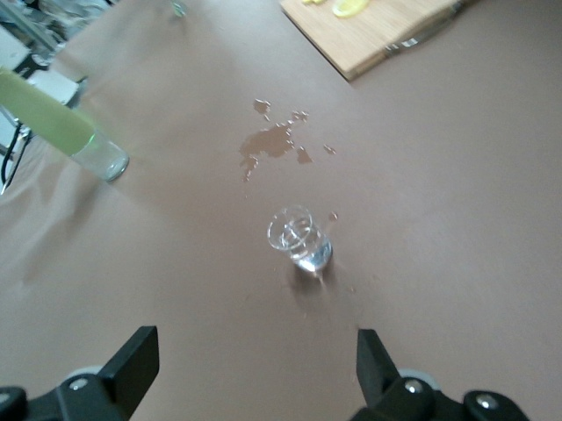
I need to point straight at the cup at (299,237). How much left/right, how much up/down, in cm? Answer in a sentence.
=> In its own frame, the gripper should go toward the cup at (299,237) by 3.2 cm to the right and 0.5 cm up.
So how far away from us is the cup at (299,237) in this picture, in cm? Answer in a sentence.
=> In this image, the depth of the cup at (299,237) is roughly 38.5 cm.
